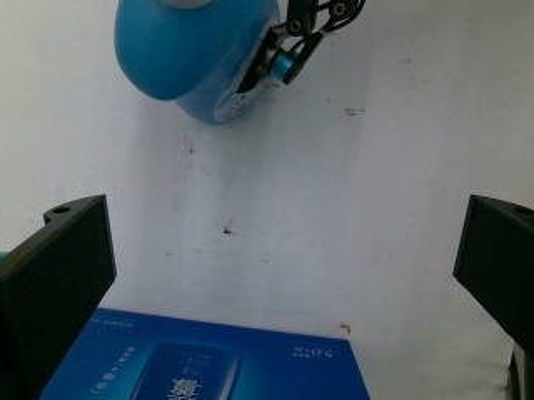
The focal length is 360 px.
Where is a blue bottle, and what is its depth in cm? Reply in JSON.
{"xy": [186, 40], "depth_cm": 14.9}
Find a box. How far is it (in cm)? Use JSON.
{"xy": [142, 357], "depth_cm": 26.3}
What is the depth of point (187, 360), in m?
0.264
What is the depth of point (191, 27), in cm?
14.7
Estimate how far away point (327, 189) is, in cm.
30.7
